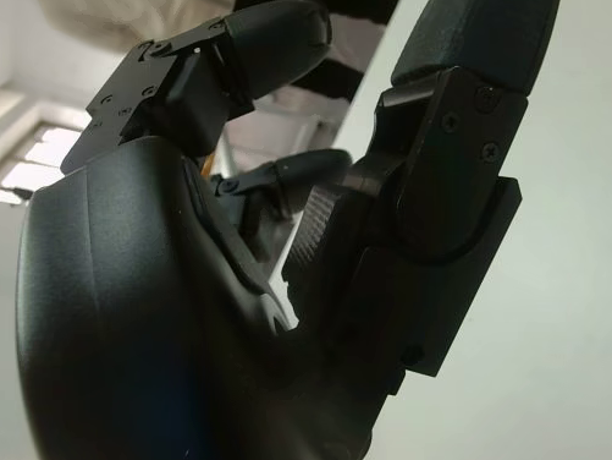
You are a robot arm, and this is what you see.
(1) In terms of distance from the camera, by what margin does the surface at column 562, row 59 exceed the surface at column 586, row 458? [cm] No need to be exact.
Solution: 6 centimetres
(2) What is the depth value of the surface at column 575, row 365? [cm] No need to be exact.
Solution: 21 centimetres
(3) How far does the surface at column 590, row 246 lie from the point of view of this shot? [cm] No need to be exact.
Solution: 22 centimetres
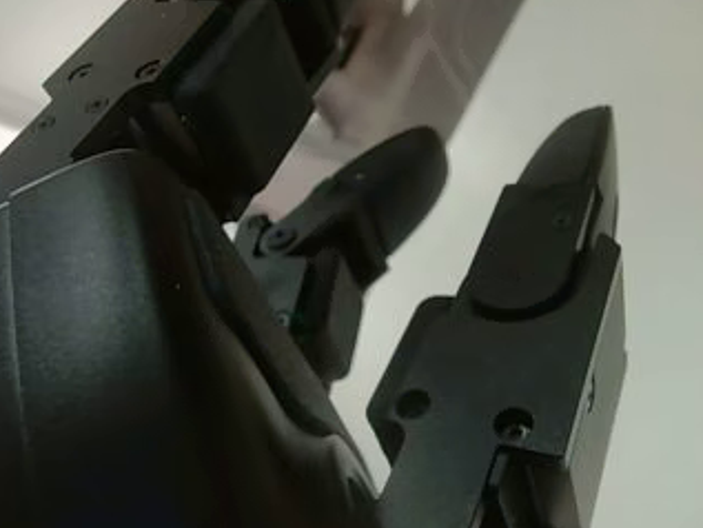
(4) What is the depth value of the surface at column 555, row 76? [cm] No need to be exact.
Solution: 45 centimetres
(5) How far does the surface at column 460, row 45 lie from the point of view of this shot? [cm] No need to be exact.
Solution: 240 centimetres
